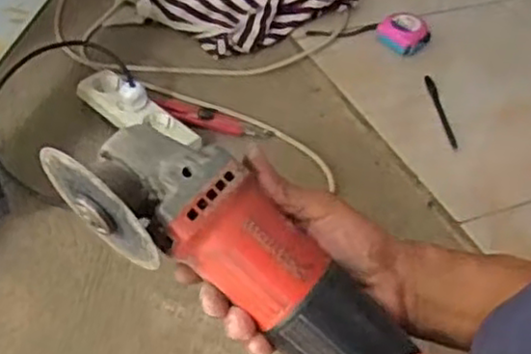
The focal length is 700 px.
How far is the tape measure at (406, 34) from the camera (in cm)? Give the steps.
Opposite edges: (376, 33), (430, 33)
Actual span ~ 8.4 cm
Span in the image = 430 - 376 = 54 px
Distance from the camera = focal length * actual span / span in the image = 700 * 8.4 / 54 = 108.9 cm
